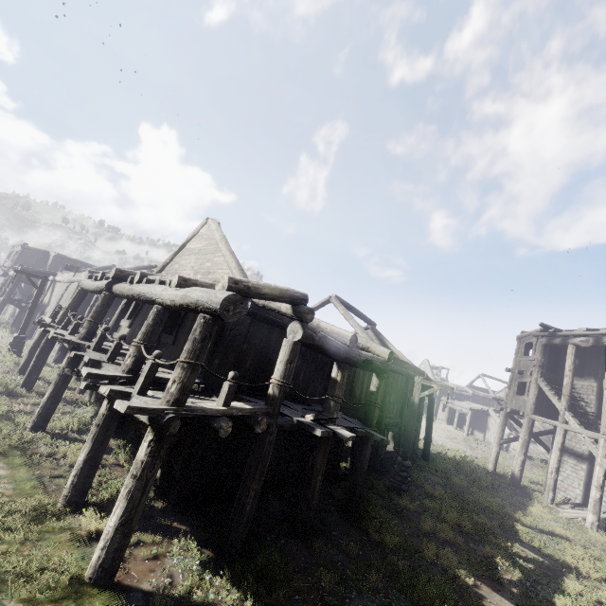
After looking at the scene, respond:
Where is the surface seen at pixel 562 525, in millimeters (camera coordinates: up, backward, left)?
(-10156, -13859, -11889)

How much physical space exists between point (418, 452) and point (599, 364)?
40.4 feet

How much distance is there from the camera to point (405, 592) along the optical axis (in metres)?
6.47

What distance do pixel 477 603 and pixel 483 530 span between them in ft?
17.4

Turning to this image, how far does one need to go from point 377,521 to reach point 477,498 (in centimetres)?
812

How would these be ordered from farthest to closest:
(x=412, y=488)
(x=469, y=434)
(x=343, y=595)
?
(x=469, y=434), (x=412, y=488), (x=343, y=595)

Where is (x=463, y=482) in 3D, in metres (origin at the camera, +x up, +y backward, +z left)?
(-9.45, -15.96, -8.45)

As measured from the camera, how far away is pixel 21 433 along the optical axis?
9.00 meters

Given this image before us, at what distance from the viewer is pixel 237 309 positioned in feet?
19.4

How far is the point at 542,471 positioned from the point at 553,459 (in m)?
7.26

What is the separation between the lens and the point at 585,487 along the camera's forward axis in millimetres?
17016

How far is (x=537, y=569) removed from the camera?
30.2 ft

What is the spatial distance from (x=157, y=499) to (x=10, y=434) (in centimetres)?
466

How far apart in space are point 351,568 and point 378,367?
17.1 feet

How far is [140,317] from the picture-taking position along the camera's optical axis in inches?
531

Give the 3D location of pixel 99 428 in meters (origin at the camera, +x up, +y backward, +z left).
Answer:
(-2.76, -6.66, 4.46)

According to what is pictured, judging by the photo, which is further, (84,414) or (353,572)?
(84,414)

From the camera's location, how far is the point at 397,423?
16359 mm

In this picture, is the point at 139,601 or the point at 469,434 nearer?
the point at 139,601

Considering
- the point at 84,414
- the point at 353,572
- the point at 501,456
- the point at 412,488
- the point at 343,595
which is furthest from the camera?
the point at 501,456

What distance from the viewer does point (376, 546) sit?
805 centimetres

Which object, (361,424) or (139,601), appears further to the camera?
(361,424)

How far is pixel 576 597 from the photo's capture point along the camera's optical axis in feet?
27.1
